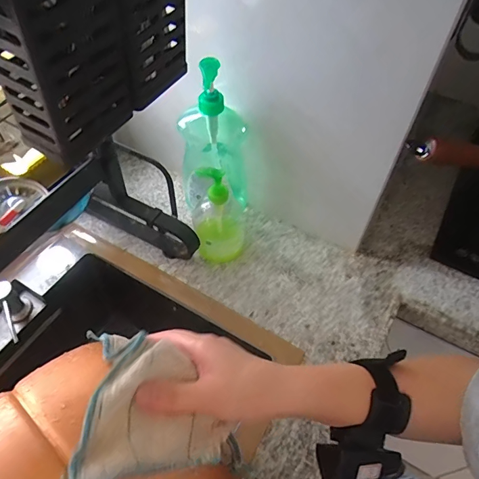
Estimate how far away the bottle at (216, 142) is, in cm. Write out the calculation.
Endpoints: (199, 62), (202, 197)
Physical size ≈ 21.1 cm
Size in pixels = √((202 − 199)² + (197 − 62)²) = 135 px
Focal length ≈ 400 px
Depth = focal length × physical size ÷ size in pixels = 400 × 21.1 ÷ 135 = 62.5 cm
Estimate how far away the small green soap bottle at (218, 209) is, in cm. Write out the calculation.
Endpoints: (212, 167), (219, 264)
Physical size ≈ 14.9 cm
Size in pixels = √((219 − 212)² + (264 − 167)²) = 97 px
Depth = focal length × physical size ÷ size in pixels = 400 × 14.9 ÷ 97 = 61.4 cm
